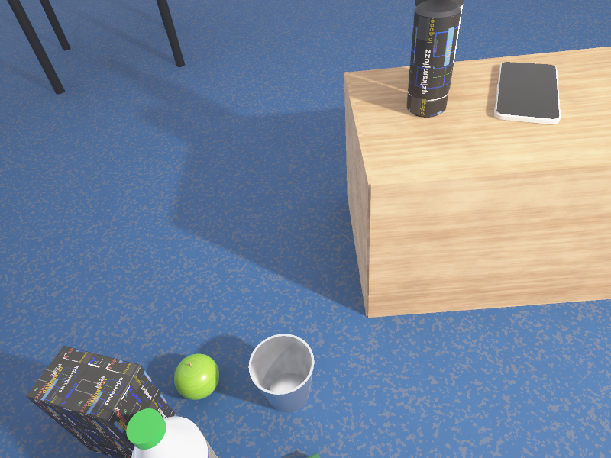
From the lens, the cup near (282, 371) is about 0.617 m away.
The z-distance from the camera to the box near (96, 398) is 0.452 m.
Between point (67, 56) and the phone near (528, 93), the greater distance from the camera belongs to point (67, 56).
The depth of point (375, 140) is 0.561 m.
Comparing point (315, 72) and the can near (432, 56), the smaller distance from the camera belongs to the can near (432, 56).
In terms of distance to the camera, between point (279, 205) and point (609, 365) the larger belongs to point (279, 205).
